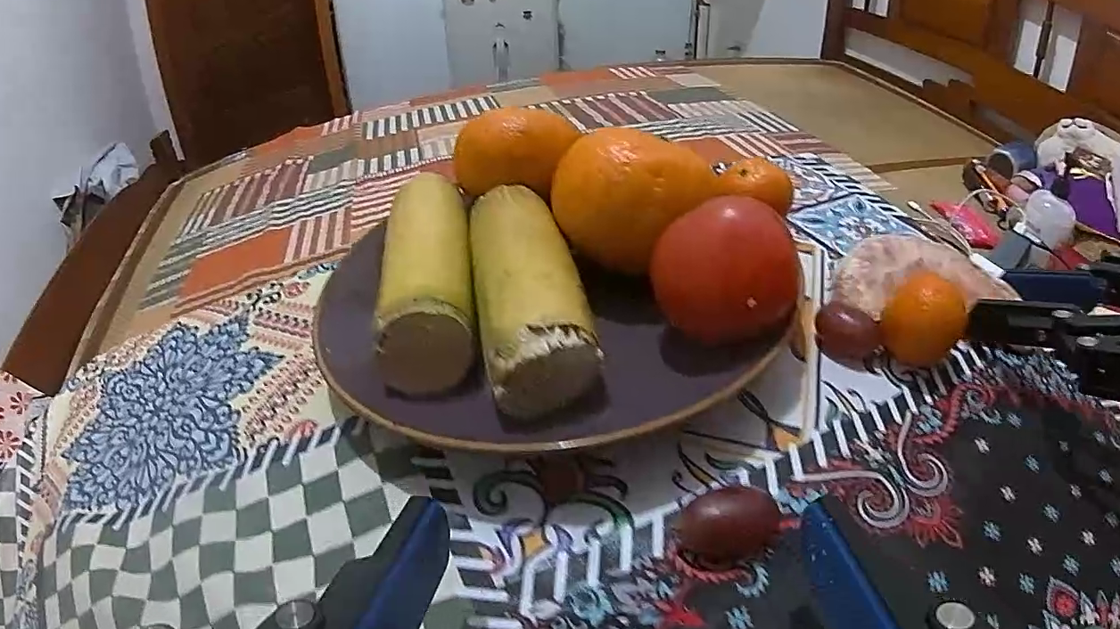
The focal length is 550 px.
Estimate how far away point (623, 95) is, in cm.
105.7
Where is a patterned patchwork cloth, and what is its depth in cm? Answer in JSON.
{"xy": [207, 410], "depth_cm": 18.4}
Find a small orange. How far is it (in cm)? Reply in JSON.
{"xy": [925, 316], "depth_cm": 18.5}
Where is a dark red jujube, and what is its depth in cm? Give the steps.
Location: (728, 521)
Edges: (683, 546), (774, 501)
Size in pixels = √((774 - 683)² + (546 - 501)²) = 102 px
Physical size ≈ 2.7 cm
Distance from the camera = focal length × physical size / size in pixels = 550 × 2.7 / 102 = 14.6 cm
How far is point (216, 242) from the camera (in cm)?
66.7
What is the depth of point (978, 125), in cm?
109.0
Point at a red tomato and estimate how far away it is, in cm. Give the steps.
Location: (726, 272)
Edges: (654, 299), (793, 243)
Size in pixels = √((793 - 654)² + (299 - 243)²) = 150 px
Physical size ≈ 4.7 cm
Distance from the camera = focal length × physical size / size in pixels = 550 × 4.7 / 150 = 17.2 cm
